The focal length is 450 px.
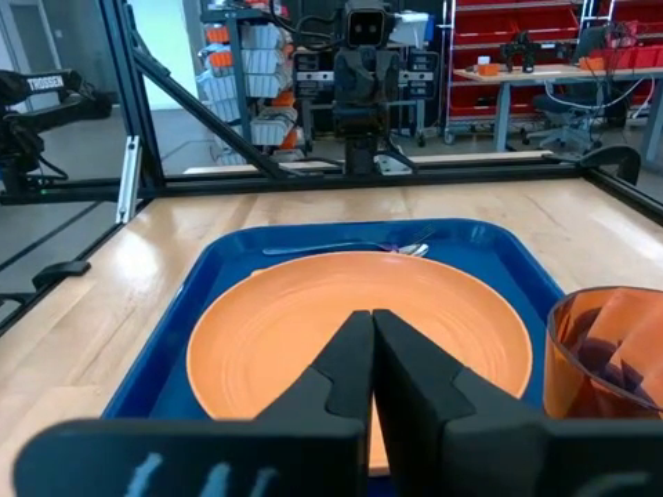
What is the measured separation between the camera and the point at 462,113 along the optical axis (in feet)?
13.416

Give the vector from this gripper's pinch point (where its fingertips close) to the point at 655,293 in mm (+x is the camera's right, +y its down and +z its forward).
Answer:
(147, 2, 107)

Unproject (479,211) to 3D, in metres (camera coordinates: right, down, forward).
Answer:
(0.205, -0.050, 0.622)

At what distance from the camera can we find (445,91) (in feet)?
13.289

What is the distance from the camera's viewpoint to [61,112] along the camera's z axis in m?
0.676

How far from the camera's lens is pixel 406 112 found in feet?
14.171

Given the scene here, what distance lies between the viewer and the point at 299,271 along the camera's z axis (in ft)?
1.384

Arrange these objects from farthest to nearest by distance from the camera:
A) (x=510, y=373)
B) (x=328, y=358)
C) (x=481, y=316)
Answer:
(x=481, y=316) → (x=510, y=373) → (x=328, y=358)

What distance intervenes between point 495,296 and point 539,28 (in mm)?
4141

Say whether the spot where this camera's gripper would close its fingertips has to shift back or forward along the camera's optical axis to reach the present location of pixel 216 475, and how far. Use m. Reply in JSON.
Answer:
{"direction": "back", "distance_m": 0.073}

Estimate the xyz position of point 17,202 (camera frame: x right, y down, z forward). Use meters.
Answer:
(-0.516, -0.076, 0.720)

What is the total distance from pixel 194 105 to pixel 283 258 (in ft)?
1.074

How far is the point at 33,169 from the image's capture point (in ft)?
2.367

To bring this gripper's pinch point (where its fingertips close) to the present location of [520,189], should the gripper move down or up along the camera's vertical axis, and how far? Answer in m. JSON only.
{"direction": "up", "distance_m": 0.109}

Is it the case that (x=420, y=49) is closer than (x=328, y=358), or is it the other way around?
(x=328, y=358)

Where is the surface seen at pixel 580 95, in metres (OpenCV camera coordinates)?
(1.795, -1.099, 3.241)

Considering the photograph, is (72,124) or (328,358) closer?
(328,358)

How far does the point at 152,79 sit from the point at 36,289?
356 millimetres

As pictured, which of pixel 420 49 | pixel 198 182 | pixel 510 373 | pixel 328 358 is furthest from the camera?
pixel 420 49

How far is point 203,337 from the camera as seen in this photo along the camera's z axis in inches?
12.90

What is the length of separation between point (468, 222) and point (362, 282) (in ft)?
0.537

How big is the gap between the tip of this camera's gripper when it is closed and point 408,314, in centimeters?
27.4

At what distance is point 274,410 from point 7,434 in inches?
13.12

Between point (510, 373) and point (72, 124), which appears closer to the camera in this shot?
point (510, 373)

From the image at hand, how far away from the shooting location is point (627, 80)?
3042 mm

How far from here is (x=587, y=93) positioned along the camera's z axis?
3217 millimetres
